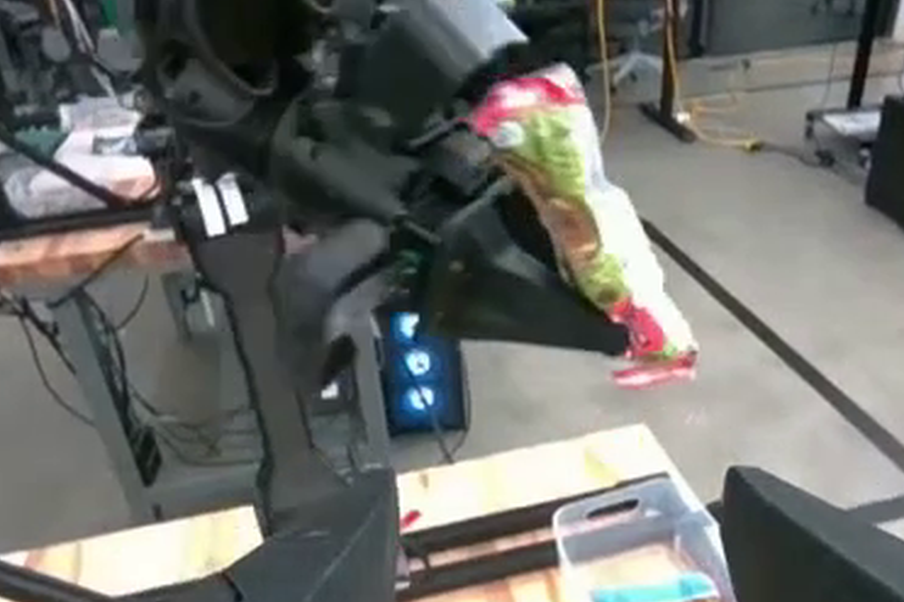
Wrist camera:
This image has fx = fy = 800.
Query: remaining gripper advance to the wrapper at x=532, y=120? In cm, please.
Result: About 16.8 cm along the axis.
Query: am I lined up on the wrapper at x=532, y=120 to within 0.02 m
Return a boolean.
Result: false
